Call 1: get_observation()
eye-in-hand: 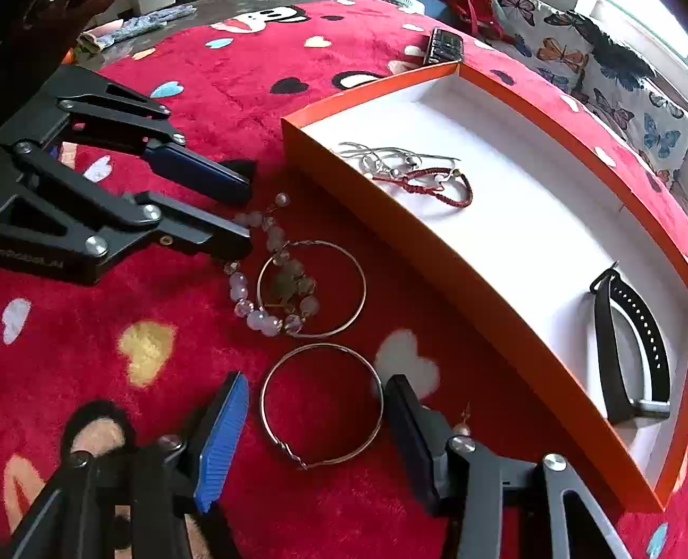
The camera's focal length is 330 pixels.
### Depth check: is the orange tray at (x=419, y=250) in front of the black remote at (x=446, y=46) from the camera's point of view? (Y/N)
Y

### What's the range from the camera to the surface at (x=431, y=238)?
about 12.9 cm

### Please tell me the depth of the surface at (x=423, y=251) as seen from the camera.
about 14.0 cm

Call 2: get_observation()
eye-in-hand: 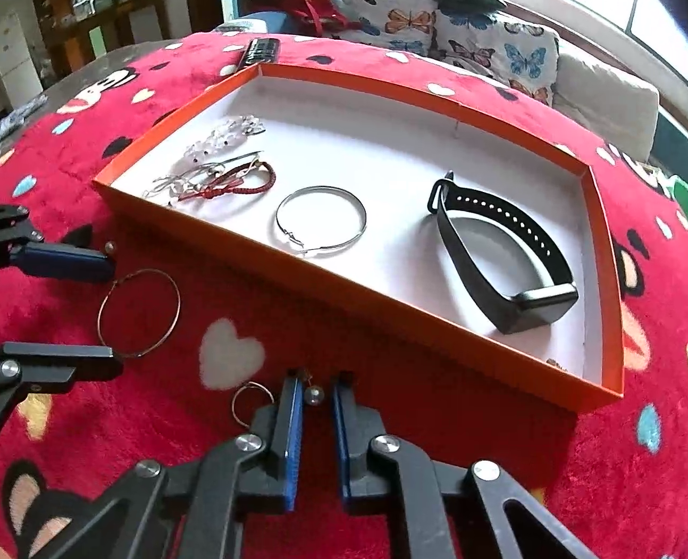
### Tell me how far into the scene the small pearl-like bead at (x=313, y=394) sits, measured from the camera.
about 11.8 cm

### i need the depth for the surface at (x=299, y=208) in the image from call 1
about 17.0 cm

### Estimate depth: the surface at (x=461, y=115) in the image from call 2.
about 22.2 cm

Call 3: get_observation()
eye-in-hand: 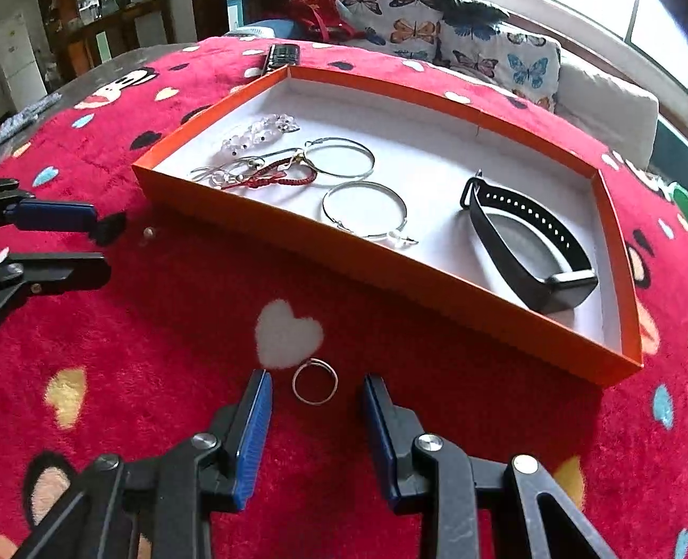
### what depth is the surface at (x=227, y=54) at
about 39.1 cm

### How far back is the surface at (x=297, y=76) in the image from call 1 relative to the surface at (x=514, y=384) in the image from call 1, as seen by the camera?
about 12.1 cm

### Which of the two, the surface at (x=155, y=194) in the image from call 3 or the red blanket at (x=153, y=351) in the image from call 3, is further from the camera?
the surface at (x=155, y=194) in the image from call 3

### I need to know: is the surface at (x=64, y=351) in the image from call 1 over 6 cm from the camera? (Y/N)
Y

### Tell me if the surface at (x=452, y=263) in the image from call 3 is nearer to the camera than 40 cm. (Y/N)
Y

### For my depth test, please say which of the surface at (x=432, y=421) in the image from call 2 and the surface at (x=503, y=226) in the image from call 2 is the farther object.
the surface at (x=503, y=226) in the image from call 2

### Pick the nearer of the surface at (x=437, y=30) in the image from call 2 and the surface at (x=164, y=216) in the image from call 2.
the surface at (x=164, y=216) in the image from call 2

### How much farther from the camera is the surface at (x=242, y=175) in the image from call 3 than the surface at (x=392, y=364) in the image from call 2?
6.1 cm

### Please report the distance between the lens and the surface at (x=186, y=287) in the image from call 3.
about 14.7 cm

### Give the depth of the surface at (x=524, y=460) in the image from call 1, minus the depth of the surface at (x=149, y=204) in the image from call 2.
-2.3 cm

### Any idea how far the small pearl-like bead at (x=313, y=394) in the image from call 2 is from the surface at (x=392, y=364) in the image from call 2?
about 3.6 cm

